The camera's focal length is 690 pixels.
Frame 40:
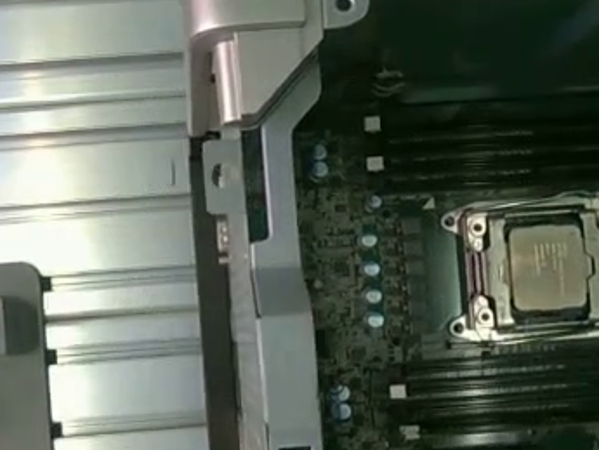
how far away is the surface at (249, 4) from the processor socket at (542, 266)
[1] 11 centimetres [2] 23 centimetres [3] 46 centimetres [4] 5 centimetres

[2] 23 centimetres

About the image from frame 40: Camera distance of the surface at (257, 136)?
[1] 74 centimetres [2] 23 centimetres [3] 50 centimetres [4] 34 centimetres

[2] 23 centimetres

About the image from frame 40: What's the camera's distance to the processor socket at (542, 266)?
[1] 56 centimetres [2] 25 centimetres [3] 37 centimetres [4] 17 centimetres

[3] 37 centimetres

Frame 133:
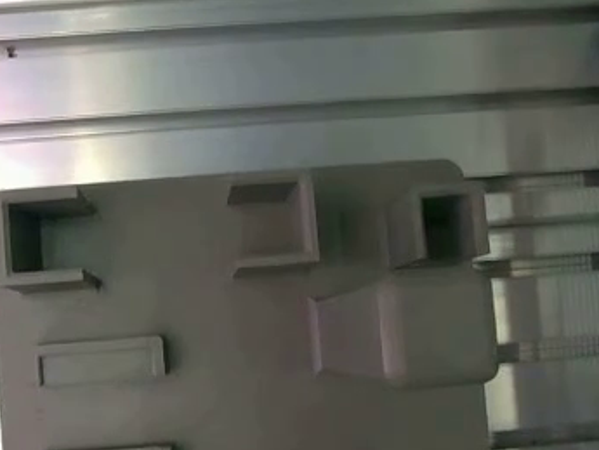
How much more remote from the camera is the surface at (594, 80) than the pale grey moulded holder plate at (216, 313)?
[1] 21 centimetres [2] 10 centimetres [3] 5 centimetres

[3] 5 centimetres

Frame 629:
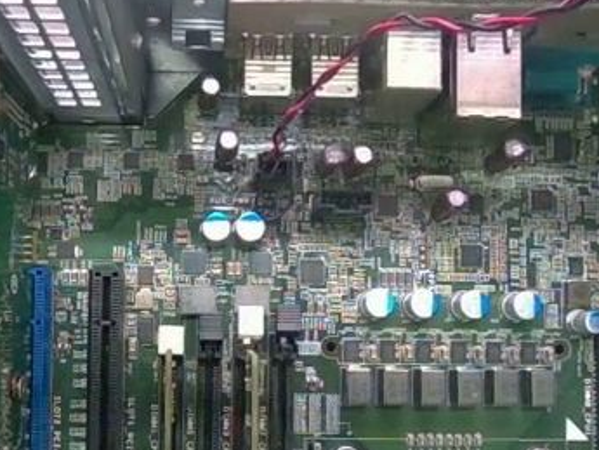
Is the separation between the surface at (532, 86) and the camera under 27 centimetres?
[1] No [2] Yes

[2] Yes

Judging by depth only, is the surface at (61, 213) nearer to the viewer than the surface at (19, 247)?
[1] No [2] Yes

[1] No

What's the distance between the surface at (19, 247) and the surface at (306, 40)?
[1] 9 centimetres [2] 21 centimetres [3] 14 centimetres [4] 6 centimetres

[1] 9 centimetres

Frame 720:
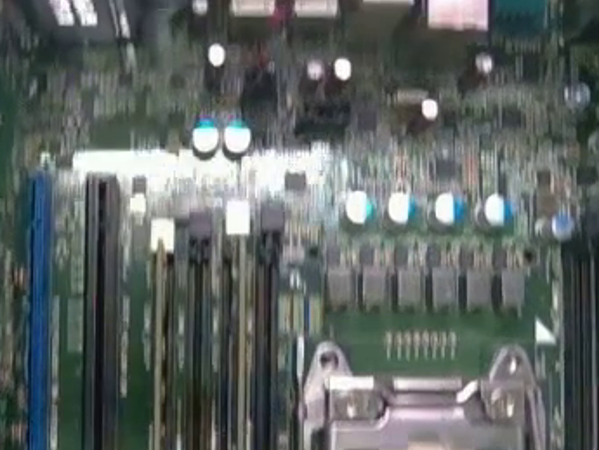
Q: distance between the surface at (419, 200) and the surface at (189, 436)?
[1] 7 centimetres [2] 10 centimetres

[2] 10 centimetres

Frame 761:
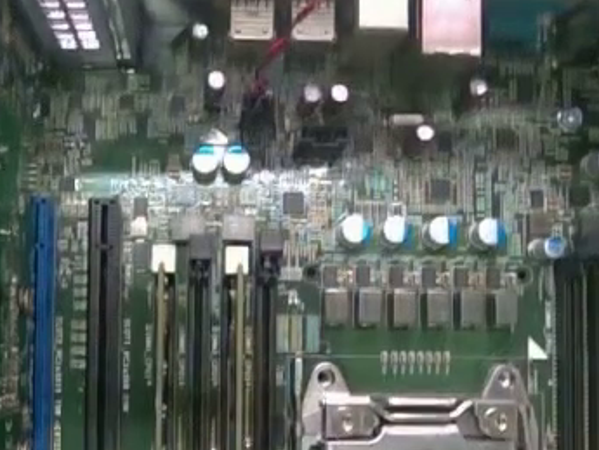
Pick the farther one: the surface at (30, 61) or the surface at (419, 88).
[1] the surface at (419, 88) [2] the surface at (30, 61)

[1] the surface at (419, 88)

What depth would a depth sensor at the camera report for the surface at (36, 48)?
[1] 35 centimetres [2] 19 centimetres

[2] 19 centimetres

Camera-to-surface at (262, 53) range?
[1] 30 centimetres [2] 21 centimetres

[2] 21 centimetres

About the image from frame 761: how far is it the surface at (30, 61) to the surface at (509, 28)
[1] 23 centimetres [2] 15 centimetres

[2] 15 centimetres

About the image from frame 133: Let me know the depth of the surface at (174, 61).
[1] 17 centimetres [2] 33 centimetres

[2] 33 centimetres

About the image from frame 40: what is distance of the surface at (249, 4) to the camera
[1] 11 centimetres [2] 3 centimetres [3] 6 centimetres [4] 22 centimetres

[4] 22 centimetres

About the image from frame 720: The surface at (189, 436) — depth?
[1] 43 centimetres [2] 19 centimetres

[2] 19 centimetres

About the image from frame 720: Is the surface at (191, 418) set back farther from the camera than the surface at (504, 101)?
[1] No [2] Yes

[1] No

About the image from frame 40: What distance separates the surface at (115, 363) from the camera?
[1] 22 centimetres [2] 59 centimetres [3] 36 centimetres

[3] 36 centimetres

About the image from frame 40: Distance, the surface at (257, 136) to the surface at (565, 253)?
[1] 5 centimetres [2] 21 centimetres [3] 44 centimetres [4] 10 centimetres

[2] 21 centimetres

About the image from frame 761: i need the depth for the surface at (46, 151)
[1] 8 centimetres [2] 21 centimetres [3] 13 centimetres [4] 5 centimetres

[2] 21 centimetres

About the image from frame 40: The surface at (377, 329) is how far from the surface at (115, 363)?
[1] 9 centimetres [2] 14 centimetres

[2] 14 centimetres

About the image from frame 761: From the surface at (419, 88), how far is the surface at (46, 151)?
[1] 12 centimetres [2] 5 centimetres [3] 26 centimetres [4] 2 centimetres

[1] 12 centimetres

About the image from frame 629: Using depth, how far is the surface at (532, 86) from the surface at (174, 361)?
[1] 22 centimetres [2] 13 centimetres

[2] 13 centimetres

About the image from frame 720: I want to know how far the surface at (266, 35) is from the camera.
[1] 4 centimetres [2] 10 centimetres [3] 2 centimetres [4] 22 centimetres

[4] 22 centimetres

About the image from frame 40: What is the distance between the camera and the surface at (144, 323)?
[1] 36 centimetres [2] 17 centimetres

[1] 36 centimetres

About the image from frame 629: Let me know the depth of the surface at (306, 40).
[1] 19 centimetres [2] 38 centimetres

[1] 19 centimetres

